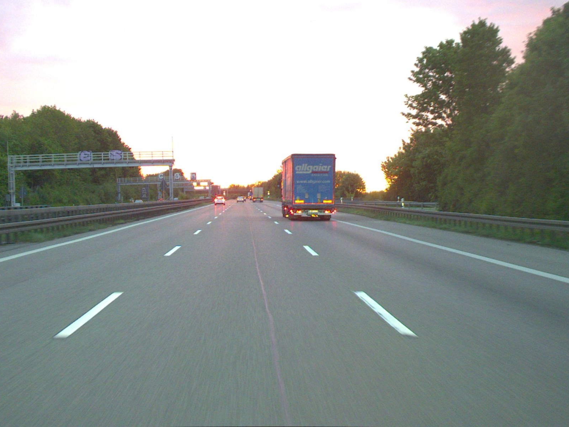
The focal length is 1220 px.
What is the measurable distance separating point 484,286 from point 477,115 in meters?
52.2

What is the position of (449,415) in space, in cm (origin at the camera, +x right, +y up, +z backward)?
(118, -144, -877)

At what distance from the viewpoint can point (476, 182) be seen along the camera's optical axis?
7205 centimetres

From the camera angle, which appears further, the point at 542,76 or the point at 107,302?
the point at 542,76

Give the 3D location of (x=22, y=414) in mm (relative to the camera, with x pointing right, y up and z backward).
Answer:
(-1908, -1452, -8859)

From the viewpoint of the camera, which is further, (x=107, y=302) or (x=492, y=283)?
(x=492, y=283)

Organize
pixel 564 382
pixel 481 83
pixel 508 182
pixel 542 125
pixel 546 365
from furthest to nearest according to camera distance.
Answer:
pixel 481 83 > pixel 508 182 > pixel 542 125 > pixel 546 365 > pixel 564 382

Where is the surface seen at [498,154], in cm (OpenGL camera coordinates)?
(1191, 325, -6795)

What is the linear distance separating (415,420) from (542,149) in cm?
4871

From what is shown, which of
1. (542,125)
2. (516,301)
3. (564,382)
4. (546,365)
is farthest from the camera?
(542,125)

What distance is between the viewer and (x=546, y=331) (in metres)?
14.2

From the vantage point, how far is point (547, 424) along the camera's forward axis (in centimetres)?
847

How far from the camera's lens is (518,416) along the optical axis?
8805mm

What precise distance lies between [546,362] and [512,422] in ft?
10.6

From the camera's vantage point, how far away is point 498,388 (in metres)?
9.97

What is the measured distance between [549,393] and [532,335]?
4.06m

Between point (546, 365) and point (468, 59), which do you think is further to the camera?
point (468, 59)

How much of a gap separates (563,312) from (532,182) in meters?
41.3

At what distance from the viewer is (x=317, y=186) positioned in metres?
71.8

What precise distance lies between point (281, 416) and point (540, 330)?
629 centimetres

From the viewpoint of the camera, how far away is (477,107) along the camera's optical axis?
71811 mm

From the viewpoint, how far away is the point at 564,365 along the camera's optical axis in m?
11.3

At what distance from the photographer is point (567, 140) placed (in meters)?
51.4
